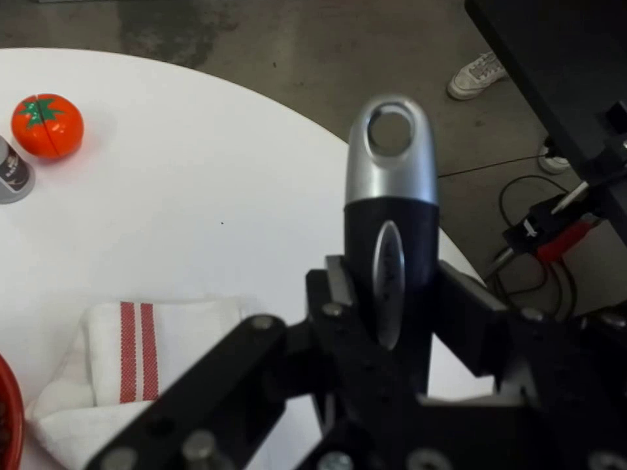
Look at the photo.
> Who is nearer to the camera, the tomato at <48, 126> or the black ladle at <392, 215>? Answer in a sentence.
The black ladle is closer.
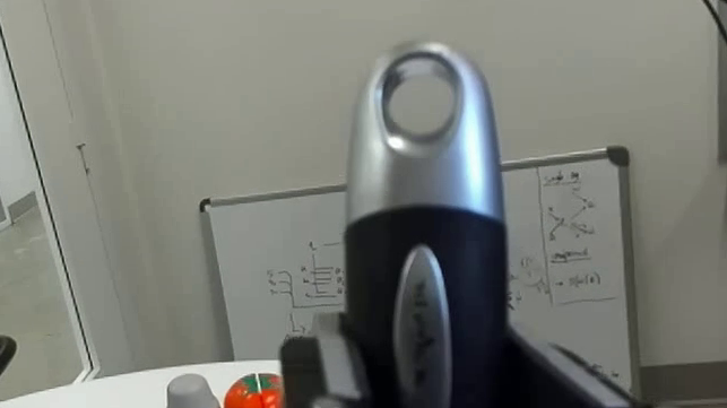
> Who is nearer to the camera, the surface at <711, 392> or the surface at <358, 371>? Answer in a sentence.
The surface at <358, 371> is closer.
